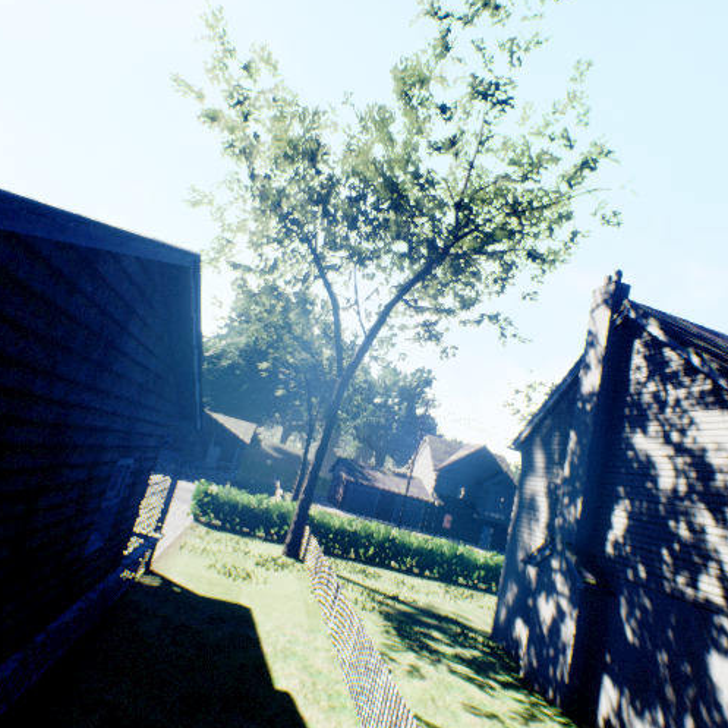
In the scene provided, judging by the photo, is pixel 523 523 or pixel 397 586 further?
pixel 397 586

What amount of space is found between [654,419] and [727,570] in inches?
159

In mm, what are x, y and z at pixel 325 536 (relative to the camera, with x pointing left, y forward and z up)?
(2014, 24869, -9218)

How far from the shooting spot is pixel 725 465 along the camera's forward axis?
33.1 ft

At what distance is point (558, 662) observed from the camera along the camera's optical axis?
1225cm

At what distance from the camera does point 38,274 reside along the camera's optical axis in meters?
4.06

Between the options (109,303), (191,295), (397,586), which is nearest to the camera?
(109,303)

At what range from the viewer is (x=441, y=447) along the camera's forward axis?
58.3m

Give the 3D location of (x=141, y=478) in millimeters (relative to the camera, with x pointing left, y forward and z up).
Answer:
(4678, 9863, -2412)

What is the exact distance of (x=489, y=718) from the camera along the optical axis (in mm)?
10238

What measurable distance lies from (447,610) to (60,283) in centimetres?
1922

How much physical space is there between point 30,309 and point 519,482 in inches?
671

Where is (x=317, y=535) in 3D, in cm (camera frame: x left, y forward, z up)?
(246, 2461, -904)

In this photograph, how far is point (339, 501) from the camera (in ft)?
170

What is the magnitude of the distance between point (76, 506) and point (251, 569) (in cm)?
1215

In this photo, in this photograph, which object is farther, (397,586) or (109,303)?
(397,586)

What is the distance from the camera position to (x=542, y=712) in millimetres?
11302

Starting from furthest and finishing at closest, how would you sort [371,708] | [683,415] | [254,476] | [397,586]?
[254,476] → [397,586] → [683,415] → [371,708]

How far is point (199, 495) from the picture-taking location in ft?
78.8

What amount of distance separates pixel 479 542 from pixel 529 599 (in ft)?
136

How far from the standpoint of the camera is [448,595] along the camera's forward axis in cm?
2195

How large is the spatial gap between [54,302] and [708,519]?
41.0 feet

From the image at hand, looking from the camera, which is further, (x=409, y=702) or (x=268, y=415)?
(x=268, y=415)
